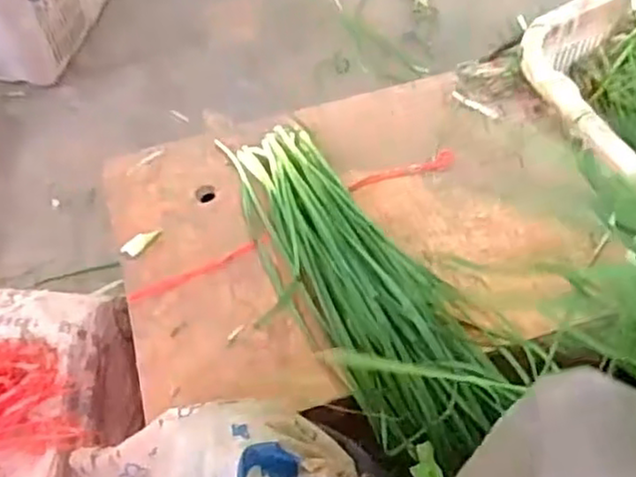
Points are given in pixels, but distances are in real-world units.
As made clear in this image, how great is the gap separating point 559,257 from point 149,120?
841mm

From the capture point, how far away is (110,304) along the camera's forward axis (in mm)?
901

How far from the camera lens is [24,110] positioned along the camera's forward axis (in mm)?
1301

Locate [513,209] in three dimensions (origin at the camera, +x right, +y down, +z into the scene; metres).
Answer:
(0.215, -0.030, 0.749)

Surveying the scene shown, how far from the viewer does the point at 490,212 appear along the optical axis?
754 mm

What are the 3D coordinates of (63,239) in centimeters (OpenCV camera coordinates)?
(-42.7, 0.7, 120.2)

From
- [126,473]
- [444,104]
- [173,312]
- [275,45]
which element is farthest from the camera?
[275,45]

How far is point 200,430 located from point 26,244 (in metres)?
0.807

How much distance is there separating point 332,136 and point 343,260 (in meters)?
0.222

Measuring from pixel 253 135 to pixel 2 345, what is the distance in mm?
390

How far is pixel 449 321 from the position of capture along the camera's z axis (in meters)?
0.673

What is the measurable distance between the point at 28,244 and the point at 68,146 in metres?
0.192

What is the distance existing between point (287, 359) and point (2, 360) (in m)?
0.364

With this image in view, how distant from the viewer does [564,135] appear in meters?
0.814

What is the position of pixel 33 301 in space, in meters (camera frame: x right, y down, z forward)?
(-0.359, 0.083, 0.899)

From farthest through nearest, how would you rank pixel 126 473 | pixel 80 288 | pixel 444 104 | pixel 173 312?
pixel 80 288, pixel 444 104, pixel 173 312, pixel 126 473

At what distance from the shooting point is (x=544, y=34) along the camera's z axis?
837 mm

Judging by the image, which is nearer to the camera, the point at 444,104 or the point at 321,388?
the point at 321,388

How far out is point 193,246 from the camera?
76.2cm

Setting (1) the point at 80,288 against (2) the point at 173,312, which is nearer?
(2) the point at 173,312

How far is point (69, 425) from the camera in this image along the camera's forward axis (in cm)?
79.4

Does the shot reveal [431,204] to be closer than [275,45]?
Yes

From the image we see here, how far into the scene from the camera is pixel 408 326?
654 mm
